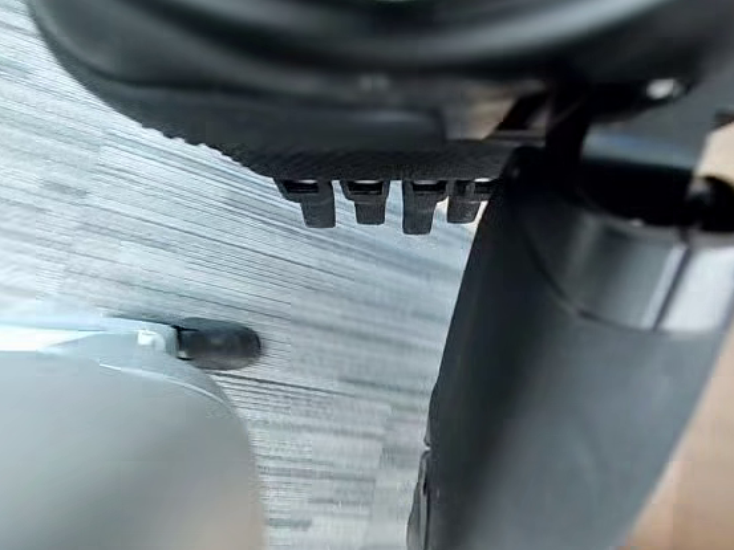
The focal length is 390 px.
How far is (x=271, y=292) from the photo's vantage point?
1.944 feet

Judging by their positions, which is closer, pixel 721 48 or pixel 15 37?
pixel 721 48

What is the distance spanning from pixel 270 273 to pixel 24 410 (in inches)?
19.24

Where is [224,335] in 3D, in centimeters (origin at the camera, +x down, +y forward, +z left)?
(8.2, 54.3, 19.0)

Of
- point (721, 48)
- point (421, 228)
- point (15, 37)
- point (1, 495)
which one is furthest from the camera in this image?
point (15, 37)

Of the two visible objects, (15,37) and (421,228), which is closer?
(421,228)

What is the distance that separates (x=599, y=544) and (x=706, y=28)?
70mm

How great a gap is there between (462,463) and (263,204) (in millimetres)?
577

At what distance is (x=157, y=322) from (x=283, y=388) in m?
0.190

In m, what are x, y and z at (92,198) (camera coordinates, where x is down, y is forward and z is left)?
(-0.096, 0.526, 0.344)

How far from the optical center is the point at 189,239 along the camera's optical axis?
1.841 feet

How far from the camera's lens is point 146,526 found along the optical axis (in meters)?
0.106

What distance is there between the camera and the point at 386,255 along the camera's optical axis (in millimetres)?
662

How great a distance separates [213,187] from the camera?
57.7 cm

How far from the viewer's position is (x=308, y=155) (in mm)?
77

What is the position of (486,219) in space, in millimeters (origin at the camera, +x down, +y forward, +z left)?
(-9, 61, -19)

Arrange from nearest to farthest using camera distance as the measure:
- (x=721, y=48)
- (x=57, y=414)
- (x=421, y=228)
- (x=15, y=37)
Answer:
(x=721, y=48)
(x=57, y=414)
(x=421, y=228)
(x=15, y=37)

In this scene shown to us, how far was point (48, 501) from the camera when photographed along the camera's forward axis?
94mm

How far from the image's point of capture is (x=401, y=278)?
66.8 centimetres

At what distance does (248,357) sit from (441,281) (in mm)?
341

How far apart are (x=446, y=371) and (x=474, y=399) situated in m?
0.011

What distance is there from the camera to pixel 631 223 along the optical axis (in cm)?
4.2

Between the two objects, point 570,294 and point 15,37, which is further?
point 15,37
